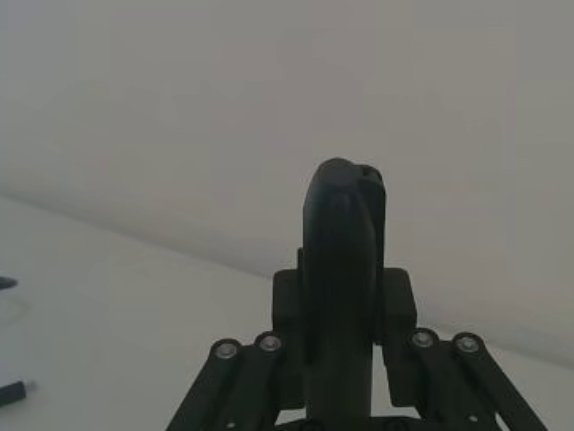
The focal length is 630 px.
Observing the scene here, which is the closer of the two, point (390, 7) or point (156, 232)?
point (390, 7)

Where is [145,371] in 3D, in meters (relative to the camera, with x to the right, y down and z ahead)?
(-0.091, 0.100, 0.417)

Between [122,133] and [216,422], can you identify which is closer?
[216,422]

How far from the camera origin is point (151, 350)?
43.8 centimetres

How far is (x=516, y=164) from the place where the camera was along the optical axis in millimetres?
421

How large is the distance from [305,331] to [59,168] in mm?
560

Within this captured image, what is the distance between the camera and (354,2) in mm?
433

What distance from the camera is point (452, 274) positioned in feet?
1.565

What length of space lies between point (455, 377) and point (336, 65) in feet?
1.154

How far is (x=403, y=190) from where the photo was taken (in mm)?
472

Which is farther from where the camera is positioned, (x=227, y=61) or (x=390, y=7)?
(x=227, y=61)

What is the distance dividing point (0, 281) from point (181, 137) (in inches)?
7.38

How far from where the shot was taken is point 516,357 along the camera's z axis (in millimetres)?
438

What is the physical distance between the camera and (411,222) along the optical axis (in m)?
0.478

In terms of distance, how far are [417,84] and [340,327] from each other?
0.316 metres

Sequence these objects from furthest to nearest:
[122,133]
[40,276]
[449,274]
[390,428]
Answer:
[122,133] > [40,276] > [449,274] > [390,428]

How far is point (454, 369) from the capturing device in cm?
14.3

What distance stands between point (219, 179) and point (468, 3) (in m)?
0.263

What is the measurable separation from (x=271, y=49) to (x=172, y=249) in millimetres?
206

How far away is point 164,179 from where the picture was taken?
589 millimetres

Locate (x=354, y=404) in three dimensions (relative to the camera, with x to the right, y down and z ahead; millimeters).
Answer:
(17, 48, 162)

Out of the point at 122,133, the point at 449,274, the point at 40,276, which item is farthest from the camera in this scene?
the point at 122,133

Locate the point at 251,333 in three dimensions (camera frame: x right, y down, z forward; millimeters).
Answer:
(-25, 83, 454)
